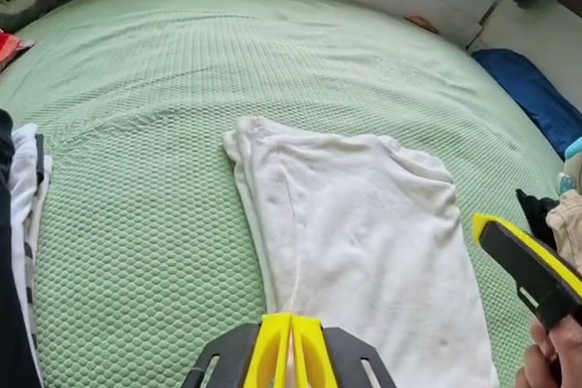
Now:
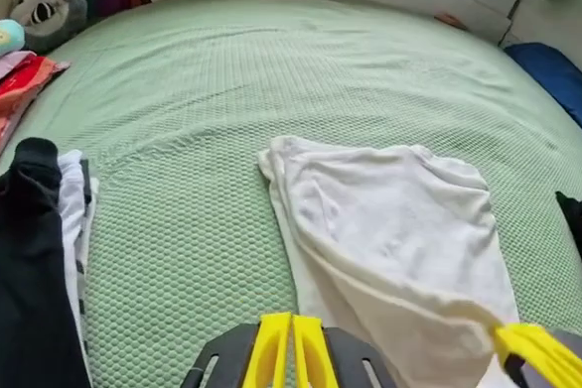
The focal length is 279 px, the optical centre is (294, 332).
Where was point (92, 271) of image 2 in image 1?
[42, 256]
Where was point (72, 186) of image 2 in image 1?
[24, 161]
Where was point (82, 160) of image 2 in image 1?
[37, 134]
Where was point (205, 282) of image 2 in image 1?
[164, 267]
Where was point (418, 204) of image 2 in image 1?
[386, 194]
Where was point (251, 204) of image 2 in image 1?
[215, 186]
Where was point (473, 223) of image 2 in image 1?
[438, 215]
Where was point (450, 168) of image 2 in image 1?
[417, 160]
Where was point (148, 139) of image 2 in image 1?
[107, 116]
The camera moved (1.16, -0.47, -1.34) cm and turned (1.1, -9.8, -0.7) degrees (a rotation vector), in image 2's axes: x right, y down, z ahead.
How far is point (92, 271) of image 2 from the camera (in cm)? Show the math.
Same point in image 1: (42, 256)
Lens distortion: too large to triangulate
Estimated depth ≈ 22.7 cm
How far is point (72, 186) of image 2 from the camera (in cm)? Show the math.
Same point in image 1: (24, 161)
Lens distortion: too large to triangulate
Estimated depth ≈ 18.8 cm
